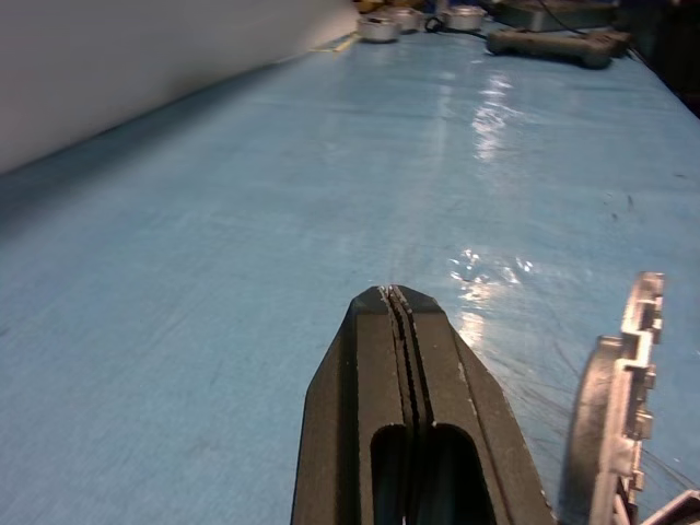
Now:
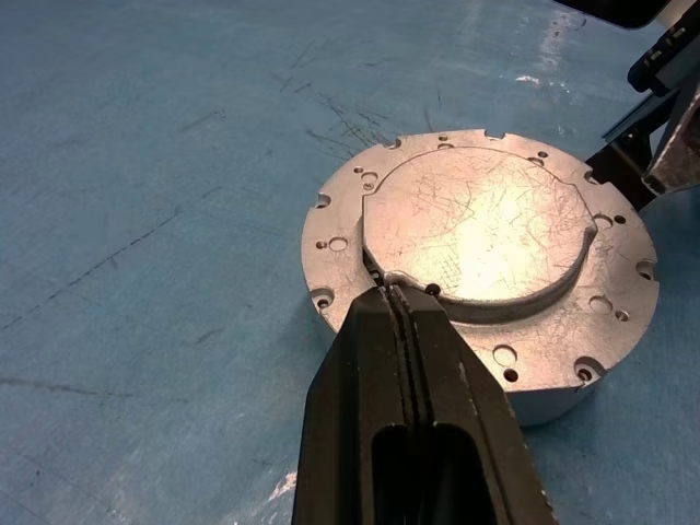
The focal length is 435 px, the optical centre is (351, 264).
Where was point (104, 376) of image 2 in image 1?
out of view
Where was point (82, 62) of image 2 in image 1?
[184, 318]
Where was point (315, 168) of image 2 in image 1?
hidden
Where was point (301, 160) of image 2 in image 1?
hidden
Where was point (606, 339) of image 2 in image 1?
out of view
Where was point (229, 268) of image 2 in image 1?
out of view
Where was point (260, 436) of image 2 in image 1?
out of view
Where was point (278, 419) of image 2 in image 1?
out of view
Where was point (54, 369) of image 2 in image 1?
out of view
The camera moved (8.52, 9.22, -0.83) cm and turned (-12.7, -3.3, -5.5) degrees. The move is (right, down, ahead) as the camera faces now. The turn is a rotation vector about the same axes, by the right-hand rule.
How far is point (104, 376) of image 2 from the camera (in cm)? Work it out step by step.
In image 1: out of view, so can't triangulate
Depth by eye ≈ 13.1 cm
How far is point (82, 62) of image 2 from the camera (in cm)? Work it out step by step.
In image 1: (184, 318)
Lens distortion: small
Without the rotation = (184, 318) rotated by (12.7, 3.3, 5.5) degrees = (212, 206)
Parallax in y = 206 - 62 = 144 px
Pixels from centre = 206 - 264 = -58 px
Depth = (focal length * move down - pixels from centre * move ahead) / parallax = (435 * 9.22 - (-58) * (-0.83)) / 144 = (4010.7 - 48.14) / 144 = 3962.56 / 144 = 27.5 cm
